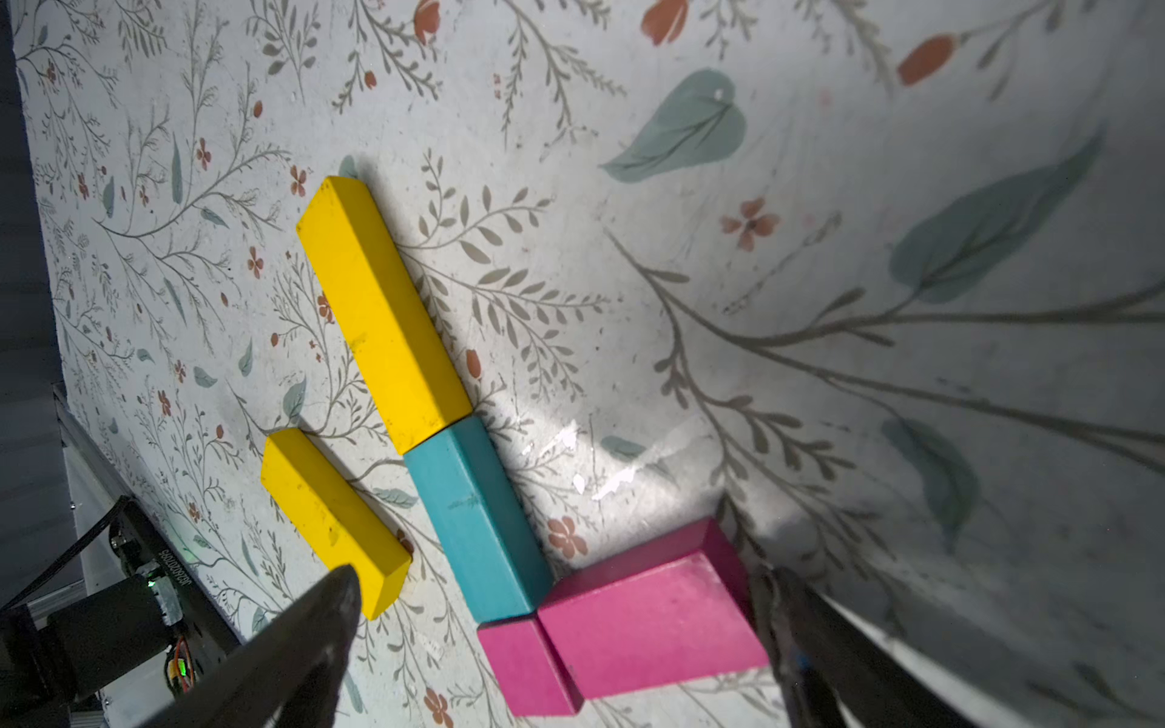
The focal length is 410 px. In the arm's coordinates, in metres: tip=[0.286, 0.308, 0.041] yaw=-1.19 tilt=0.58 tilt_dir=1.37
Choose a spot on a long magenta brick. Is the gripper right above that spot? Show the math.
Long magenta brick: pixel (648, 623)
Where the gripper would land: (622, 523)
Offset right in the picture ~ 0.013 m
Offset up in the picture ~ -0.016 m
Picture right, in the arm's axes = (cos(yaw), sin(yaw)) = (cos(-1.19), sin(-1.19)) = (0.372, -0.928)
Picture up, in the arm's axes = (-sin(yaw), cos(yaw)) = (0.928, 0.372)
Move = offset right * picture right + offset up * picture up = 0.013 * (0.372, -0.928) + (-0.016) * (0.928, 0.372) = (-0.010, -0.018) m
New position = tip + move = (0.286, 0.308) + (-0.010, -0.018) = (0.276, 0.290) m
Distance to move = sqrt((-0.010)**2 + (-0.018)**2) = 0.021 m
Lined up (within 0.02 m)? 0.021 >= 0.02, so no
